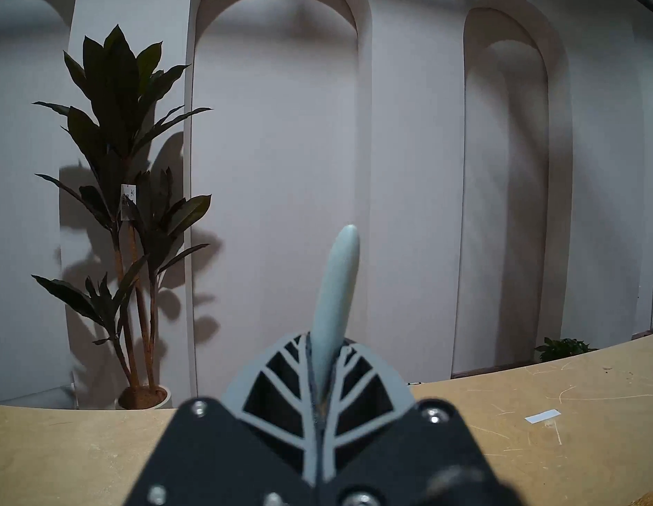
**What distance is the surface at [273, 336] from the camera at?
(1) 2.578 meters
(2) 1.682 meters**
(2)

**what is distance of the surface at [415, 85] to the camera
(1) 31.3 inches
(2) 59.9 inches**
(2)

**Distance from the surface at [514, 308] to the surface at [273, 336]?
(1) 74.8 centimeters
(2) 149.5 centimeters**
(2)

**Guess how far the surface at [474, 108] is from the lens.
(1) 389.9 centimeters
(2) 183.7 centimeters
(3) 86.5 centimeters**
(2)

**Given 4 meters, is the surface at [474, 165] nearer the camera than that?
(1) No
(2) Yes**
(2)

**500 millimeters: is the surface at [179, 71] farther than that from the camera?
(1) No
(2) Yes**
(2)

